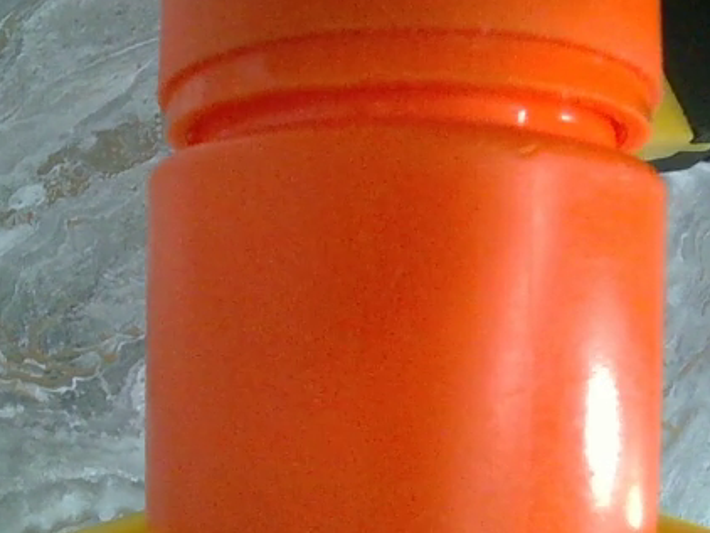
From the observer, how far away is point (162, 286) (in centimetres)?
6.2

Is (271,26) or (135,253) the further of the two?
(135,253)

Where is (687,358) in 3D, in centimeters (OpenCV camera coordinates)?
(16.3, 4.5, 31.5)

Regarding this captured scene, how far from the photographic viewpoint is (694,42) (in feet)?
0.311

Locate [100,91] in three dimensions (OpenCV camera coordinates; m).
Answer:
(-0.132, -0.091, 0.350)

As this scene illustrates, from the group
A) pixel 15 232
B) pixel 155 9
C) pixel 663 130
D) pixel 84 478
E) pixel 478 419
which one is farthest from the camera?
pixel 155 9

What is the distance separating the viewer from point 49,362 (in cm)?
29.2

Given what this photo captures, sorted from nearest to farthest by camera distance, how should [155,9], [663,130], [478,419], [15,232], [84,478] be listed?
[478,419], [663,130], [84,478], [15,232], [155,9]

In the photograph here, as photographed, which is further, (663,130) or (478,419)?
(663,130)

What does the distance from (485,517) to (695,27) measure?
0.080 meters

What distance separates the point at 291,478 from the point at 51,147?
326 millimetres

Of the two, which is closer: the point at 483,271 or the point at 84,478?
the point at 483,271

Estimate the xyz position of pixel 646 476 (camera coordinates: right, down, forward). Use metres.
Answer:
(0.027, 0.020, 0.060)

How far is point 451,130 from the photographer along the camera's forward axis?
0.173 ft

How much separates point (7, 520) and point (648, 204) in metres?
0.285

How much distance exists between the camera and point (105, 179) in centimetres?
33.0

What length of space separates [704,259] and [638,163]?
31.9cm

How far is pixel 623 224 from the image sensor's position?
5.7 centimetres

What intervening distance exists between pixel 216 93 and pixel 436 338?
0.031 meters

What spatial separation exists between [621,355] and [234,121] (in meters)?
0.041

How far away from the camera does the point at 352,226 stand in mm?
52

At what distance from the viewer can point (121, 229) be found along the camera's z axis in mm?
319

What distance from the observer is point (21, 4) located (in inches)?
14.50
